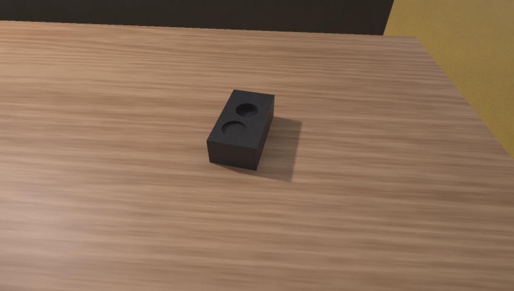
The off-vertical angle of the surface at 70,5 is 0°.
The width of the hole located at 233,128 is 0.025 metres.
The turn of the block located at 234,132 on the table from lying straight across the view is 77°.
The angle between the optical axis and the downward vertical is 46°.
